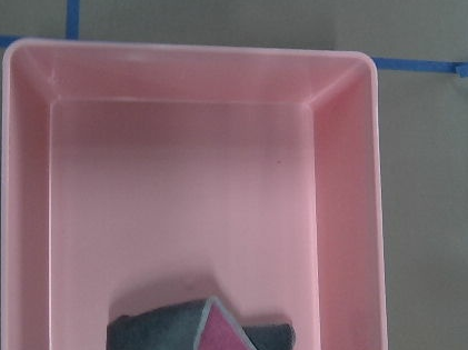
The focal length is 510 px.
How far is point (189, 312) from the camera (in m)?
0.381
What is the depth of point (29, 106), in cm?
36.0
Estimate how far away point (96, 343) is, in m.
0.409
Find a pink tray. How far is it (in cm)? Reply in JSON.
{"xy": [351, 267], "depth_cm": 38.3}
